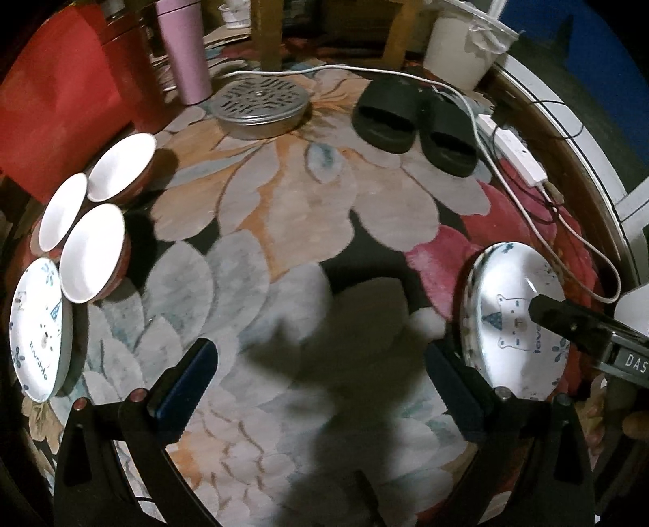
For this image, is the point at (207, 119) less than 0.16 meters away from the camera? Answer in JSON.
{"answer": false}
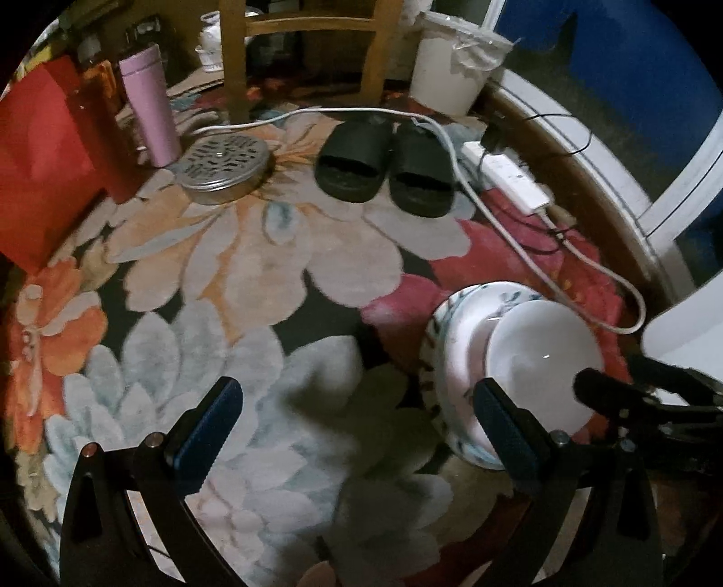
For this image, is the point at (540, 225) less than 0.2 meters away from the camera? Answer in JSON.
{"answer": false}
